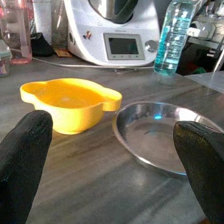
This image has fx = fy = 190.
The point at 215,135 has a depth from the camera of eight centimetres.
From where the picture was taken, the point at 129,177 is about twenty-two centimetres away.
For the bowl at 66,100 versus the point at 217,207, the deeper object is the bowl at 66,100.
